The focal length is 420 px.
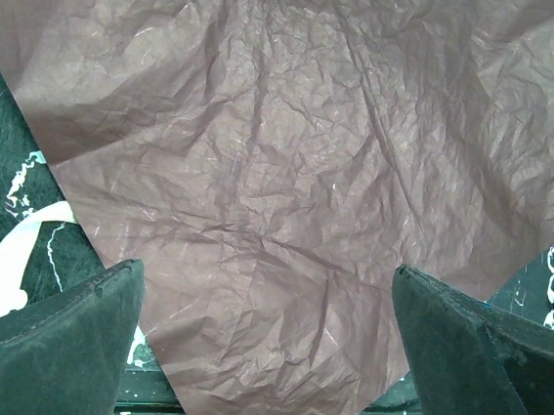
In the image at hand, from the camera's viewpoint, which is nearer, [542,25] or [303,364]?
[303,364]

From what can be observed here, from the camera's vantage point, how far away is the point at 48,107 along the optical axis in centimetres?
28.3

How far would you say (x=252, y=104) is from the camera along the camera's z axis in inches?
13.59

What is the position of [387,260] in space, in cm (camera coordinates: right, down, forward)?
(10.5, 5.0, 40.1)

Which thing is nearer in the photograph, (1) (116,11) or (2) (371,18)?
(1) (116,11)

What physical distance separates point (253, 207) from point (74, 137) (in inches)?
5.56

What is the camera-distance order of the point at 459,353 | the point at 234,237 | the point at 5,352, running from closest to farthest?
1. the point at 5,352
2. the point at 459,353
3. the point at 234,237

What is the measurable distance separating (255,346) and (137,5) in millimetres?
276

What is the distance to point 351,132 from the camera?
0.39 m

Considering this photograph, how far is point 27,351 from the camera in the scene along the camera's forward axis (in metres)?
0.08

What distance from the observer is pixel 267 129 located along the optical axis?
0.35 metres

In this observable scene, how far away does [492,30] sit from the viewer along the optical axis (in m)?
0.46

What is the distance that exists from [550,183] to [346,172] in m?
0.28

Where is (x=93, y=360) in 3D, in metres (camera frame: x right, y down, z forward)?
(-0.048, 0.040, 0.107)

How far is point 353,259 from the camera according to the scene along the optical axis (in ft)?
1.26

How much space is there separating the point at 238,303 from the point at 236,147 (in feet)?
0.41

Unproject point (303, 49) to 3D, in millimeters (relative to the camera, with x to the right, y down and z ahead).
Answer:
(23, -135, 364)

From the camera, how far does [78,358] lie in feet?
0.33

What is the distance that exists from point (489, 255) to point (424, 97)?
7.37 inches

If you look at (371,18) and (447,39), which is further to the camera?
(447,39)

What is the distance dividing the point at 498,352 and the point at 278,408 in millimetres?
307

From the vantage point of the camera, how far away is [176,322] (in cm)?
31.9

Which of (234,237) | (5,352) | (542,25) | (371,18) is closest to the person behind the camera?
(5,352)
